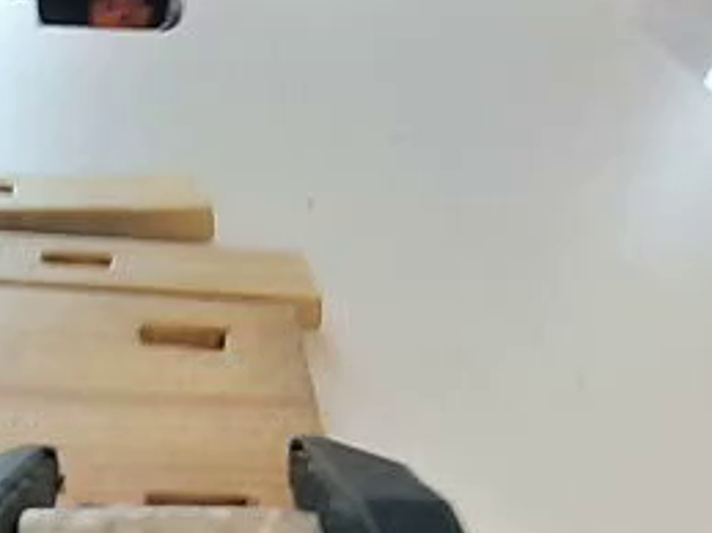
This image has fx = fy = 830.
How far does the spot at <331, 462> lie from the point of view of this shot?
[A] 87 mm [B] 44 mm [C] 12 mm [D] 23 mm
-> A
Quick check: how far is the spot at <435, 528> from the spot at <366, 506>? No need to be exact.
-> 7 mm
Give me the range from the camera to the spot at <111, 528>.
[A] 75 mm [B] 141 mm [C] 266 mm [D] 501 mm
-> A
depth from camera for the spot at <366, 506>
[A] 75 mm [B] 43 mm
-> A
What's the distance from my viewpoint to the spot at <435, 528>?
[A] 43 mm [B] 73 mm
-> B
Can you estimate how far the spot at <331, 462> is from the spot at <111, 528>?
[A] 38 mm [B] 24 mm
-> B
